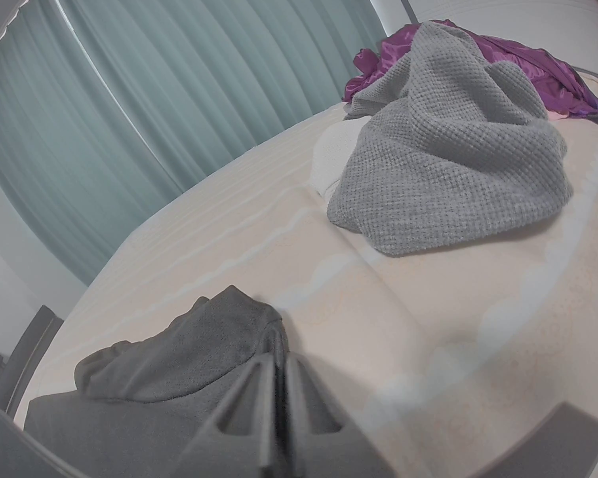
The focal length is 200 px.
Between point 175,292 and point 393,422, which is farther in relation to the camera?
point 175,292

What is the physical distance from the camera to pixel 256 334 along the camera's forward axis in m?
0.103

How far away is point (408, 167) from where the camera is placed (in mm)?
111

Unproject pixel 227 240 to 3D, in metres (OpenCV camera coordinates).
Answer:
(-0.083, 0.001, 0.228)

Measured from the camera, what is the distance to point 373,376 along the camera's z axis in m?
0.070

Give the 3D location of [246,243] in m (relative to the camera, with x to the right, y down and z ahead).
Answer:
(-0.051, 0.004, 0.198)

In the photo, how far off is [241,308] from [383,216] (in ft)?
0.323

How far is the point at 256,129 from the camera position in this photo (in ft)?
3.760

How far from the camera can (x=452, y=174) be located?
93 mm

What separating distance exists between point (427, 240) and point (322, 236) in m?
0.074

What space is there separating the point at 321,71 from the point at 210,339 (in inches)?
56.20

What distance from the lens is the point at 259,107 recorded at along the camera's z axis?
3.555 feet

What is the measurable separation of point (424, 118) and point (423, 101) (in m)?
0.013

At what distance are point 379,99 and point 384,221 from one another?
0.477 ft

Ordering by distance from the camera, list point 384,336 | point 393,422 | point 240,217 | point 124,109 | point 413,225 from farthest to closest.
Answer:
point 124,109 > point 240,217 > point 413,225 > point 384,336 > point 393,422

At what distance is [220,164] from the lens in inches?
47.54

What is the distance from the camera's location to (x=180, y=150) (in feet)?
3.633

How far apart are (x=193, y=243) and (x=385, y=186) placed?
0.260 meters

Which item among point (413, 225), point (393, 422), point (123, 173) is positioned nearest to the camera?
point (393, 422)

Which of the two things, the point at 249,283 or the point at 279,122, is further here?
the point at 279,122

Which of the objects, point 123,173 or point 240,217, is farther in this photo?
point 123,173

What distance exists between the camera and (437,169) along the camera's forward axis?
0.098 meters

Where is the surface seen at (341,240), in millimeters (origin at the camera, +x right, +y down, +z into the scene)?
(29, 1, 141)
